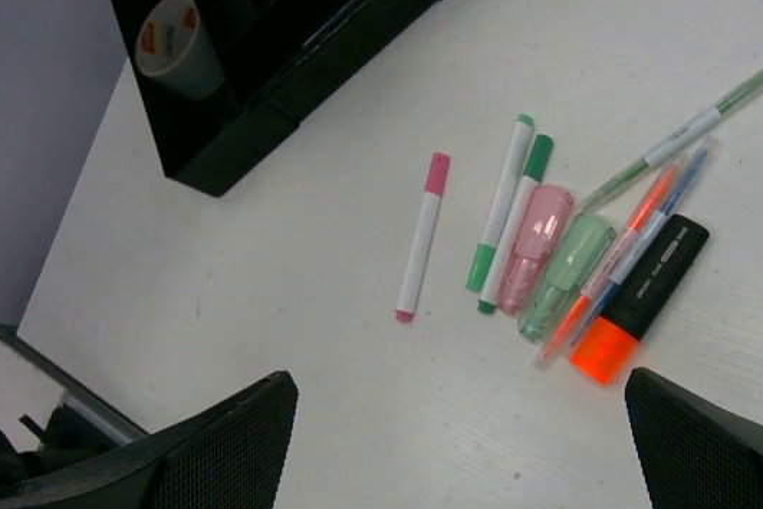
fingertip closer (the orange-black highlighter located at 641,296 or the pink-capped pen located at 421,236): orange-black highlighter
the long thin green pen located at 699,124 left/right from fingers (metres; positive means right): 0.137
gripper advance to level with the long thin green pen located at 699,124 (metres): 0.209
